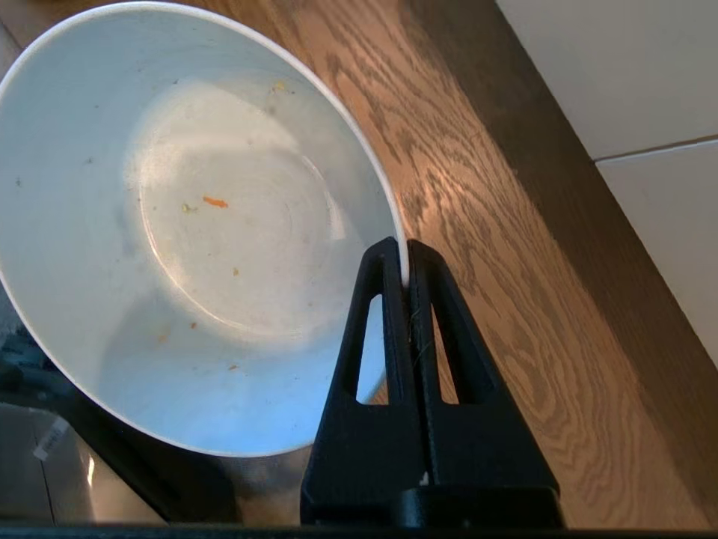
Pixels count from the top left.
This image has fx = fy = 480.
Query: Find the real distance, not the image one, between the dish located at (182, 224) and the wood floor located at (518, 299). (Unit: millimeters)
Result: About 539 millimeters.
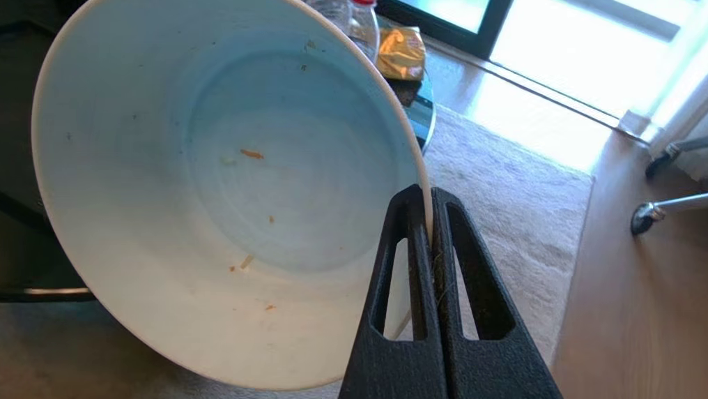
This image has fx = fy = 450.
Query: Find the real distance, not the image one, between the bowl located at (221, 173) and the point at (11, 157). (Unit: millimeters)
Result: About 447 millimeters.
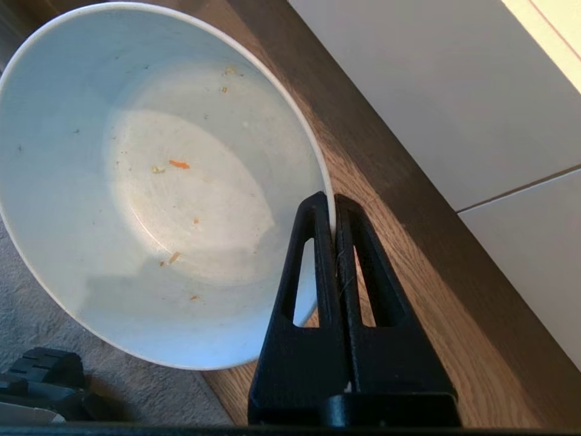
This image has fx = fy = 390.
Query: Find the real distance, not the image one, between the point at (138, 77) and the point at (156, 263). (Unit: millimeters)
Result: About 77 millimeters.
